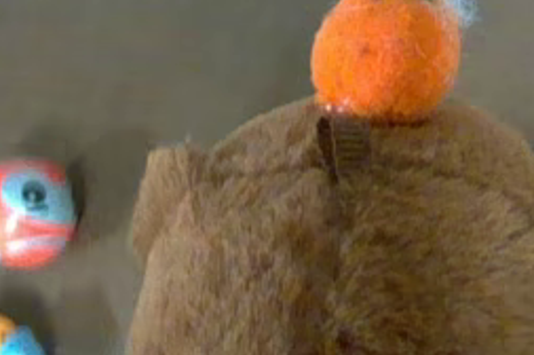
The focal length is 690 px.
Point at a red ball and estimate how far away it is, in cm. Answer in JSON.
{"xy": [17, 208], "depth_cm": 36.7}
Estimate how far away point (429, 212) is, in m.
0.085
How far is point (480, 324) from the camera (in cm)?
8.1
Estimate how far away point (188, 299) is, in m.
0.083
